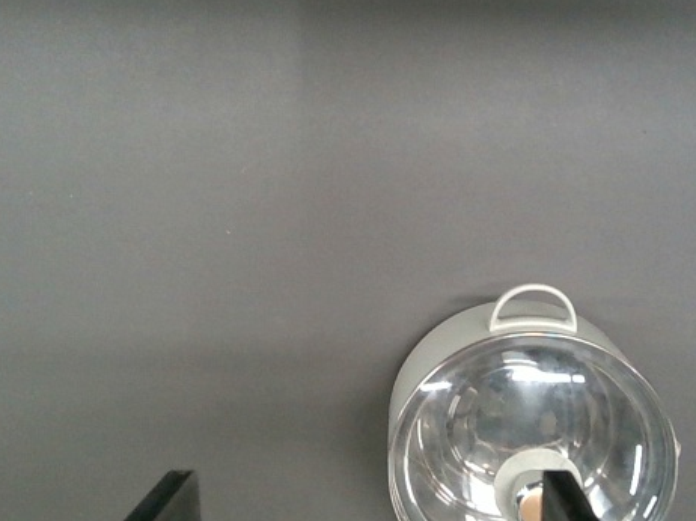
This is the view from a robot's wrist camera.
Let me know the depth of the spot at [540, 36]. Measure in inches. Roughly 21.6 in
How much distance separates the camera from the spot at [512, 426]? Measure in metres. Roughly 0.576 m
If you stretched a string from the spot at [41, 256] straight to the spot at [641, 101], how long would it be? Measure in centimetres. Roughly 62.4 cm
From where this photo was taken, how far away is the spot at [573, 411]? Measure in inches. Roughly 21.7 in
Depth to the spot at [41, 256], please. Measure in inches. Roughly 24.9 in
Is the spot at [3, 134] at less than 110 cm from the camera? Yes
